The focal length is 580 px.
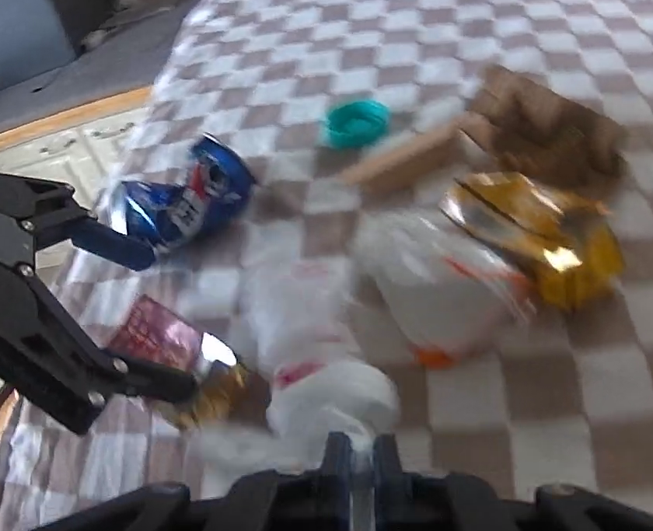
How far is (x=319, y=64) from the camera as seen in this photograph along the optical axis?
53.1 cm

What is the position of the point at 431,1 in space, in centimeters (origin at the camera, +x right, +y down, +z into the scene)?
(11.1, -29.3, 58.4)

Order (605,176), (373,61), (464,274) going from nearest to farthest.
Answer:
1. (464,274)
2. (605,176)
3. (373,61)

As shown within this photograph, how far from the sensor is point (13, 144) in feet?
4.158

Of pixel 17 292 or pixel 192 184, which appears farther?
pixel 192 184

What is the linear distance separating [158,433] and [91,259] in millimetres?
171

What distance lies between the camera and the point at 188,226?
0.363m

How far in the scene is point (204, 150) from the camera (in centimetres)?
37.8

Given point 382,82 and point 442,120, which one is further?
point 382,82

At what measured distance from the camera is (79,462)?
0.293 meters

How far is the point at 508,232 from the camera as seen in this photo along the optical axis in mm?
304

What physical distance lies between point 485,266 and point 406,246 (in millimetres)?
42

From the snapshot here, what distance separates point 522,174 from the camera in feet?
1.058

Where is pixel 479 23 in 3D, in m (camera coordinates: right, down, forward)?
(0.149, -0.245, 0.532)

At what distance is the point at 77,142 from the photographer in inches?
50.46

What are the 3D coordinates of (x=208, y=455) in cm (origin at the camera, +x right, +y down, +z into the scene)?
(-6.1, 9.5, 27.9)

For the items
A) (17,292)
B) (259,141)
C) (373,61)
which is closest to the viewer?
(17,292)

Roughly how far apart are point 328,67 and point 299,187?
0.176m

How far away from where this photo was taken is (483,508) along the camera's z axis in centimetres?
8.1

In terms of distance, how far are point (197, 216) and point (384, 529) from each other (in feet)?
0.992

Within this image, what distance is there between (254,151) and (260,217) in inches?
3.26

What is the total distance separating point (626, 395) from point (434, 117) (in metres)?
0.257

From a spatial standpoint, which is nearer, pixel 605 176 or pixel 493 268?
pixel 493 268
